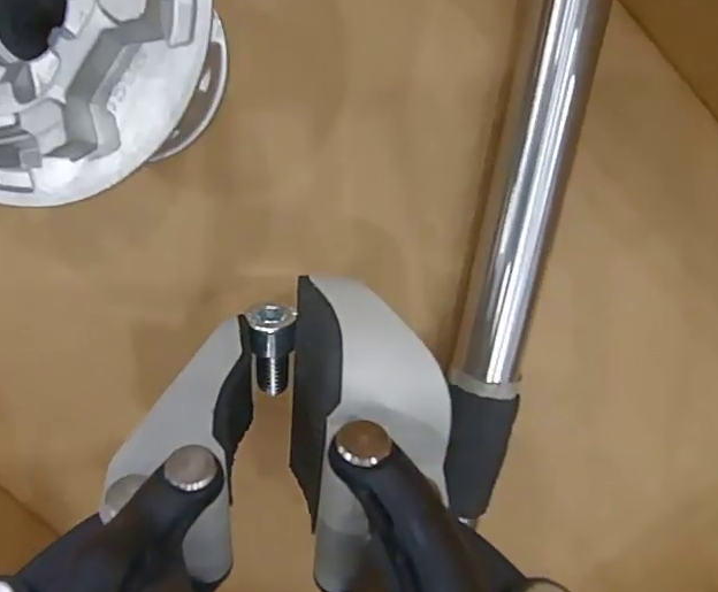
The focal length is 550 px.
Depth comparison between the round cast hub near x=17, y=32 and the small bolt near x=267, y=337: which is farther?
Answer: My answer is the small bolt.
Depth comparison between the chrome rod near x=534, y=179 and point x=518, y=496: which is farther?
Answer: My answer is point x=518, y=496.
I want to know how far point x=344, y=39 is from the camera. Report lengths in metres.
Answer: 0.123 m.
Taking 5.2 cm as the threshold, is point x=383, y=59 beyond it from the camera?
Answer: yes
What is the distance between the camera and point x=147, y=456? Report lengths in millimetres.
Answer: It's roughly 85 mm from the lens.
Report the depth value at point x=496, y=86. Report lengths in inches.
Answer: The depth is 5.0 in.
